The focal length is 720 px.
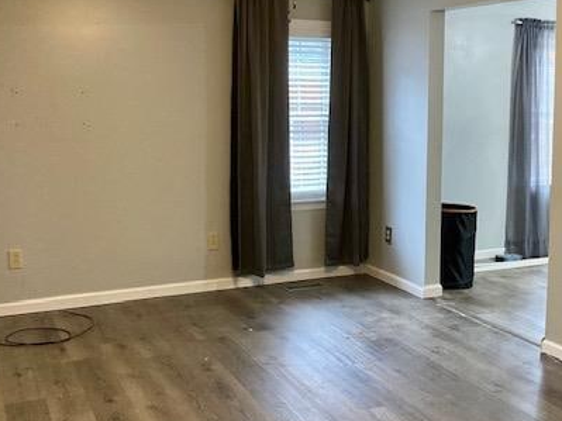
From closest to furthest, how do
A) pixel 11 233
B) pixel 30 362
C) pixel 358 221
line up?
pixel 30 362 → pixel 11 233 → pixel 358 221

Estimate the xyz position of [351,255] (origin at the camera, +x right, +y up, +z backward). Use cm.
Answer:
(54, -34, -548)

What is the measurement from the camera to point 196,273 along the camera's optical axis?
5.05 metres

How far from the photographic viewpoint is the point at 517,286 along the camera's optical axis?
5.25 m

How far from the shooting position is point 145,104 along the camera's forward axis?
4.72 m

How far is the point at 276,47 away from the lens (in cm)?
495

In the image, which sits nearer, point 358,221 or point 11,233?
point 11,233

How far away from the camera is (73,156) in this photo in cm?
458

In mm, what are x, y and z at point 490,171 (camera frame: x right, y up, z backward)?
(1832, 345, -6230)

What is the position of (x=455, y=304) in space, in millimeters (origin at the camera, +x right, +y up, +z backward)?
(1165, -628, -4791)

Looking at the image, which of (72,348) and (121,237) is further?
(121,237)

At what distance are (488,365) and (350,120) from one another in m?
2.22

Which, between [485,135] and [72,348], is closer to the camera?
[72,348]

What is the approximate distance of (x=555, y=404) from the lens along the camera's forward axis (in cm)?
323

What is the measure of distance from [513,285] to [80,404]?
10.9ft

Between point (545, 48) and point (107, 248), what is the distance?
13.3 ft

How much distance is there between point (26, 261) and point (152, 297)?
859 millimetres

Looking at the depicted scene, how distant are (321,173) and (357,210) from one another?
382 millimetres

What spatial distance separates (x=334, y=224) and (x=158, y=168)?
140cm

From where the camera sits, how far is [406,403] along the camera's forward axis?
325cm

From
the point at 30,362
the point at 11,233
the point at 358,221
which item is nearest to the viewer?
the point at 30,362

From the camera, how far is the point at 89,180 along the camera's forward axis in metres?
4.64

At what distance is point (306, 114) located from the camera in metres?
5.25
